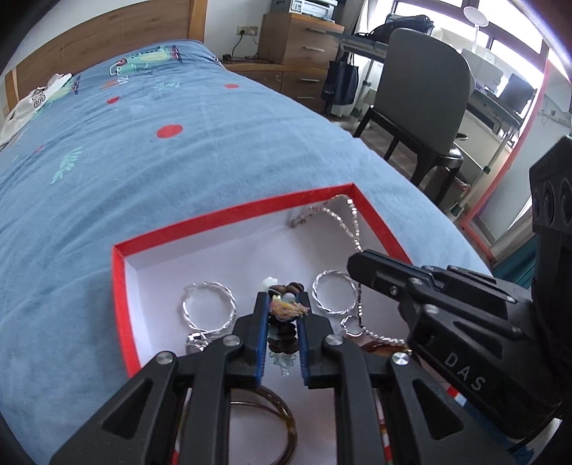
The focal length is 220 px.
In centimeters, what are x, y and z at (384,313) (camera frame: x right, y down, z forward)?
(8.4, 6.1, 16.2)

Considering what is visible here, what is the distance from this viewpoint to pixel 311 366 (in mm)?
69

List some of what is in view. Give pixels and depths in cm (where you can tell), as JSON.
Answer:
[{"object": "blue patterned bedspread", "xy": [143, 150], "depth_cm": 24.2}, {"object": "thin brown bangle", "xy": [282, 426]}, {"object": "shallow red-rimmed cardboard box", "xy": [229, 218], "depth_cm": 15.5}, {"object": "brown bead bracelet", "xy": [284, 315]}, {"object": "silver chain necklace", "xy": [343, 218]}]

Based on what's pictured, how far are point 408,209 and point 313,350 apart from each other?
0.24 meters

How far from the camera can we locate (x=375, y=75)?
1194mm

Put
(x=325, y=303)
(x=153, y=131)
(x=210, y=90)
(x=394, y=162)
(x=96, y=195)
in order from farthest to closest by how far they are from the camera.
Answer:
(x=394, y=162) > (x=210, y=90) > (x=153, y=131) > (x=96, y=195) > (x=325, y=303)

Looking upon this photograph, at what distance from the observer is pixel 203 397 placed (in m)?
0.05

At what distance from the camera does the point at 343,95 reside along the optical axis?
49.48 inches

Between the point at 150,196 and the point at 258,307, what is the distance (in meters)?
0.17

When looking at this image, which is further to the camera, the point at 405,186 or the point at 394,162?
the point at 394,162

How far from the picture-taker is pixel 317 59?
1179 millimetres

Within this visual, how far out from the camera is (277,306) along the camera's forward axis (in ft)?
0.34

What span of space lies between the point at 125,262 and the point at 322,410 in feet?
0.57

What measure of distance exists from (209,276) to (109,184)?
0.18 m

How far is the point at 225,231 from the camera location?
0.537ft

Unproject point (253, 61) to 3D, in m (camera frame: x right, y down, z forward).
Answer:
(-0.204, -1.236, 1.131)

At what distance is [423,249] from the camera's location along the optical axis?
0.681ft
